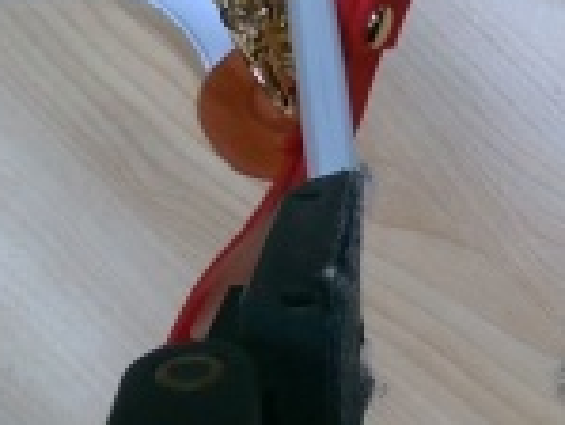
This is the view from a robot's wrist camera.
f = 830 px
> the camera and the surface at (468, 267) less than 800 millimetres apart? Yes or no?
Yes.
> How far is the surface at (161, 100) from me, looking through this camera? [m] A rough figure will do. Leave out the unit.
0.33
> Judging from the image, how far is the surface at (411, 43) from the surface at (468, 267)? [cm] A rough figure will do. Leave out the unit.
10
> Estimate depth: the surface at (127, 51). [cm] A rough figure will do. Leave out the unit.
33
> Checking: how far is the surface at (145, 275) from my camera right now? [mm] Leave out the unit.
340
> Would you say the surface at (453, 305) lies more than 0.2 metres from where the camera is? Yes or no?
Yes.
